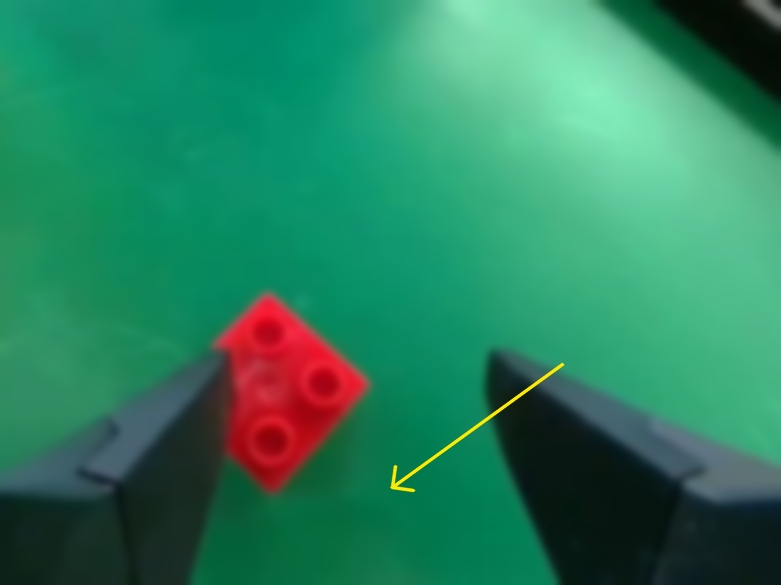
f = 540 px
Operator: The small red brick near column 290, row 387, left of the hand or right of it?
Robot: left
